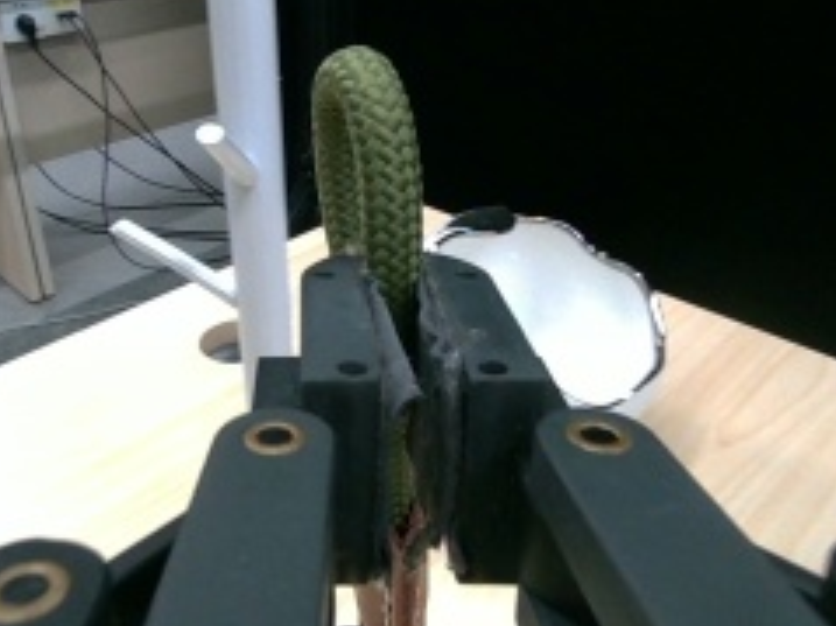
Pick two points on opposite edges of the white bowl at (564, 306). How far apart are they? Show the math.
Physical span ≈ 9.8 cm
Edges: (504, 228), (645, 384)
Span in the image = √((645 − 504)² + (384 − 228)²) = 210 px
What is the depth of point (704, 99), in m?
0.96
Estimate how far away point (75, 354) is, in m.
0.48
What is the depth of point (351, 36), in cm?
140.2
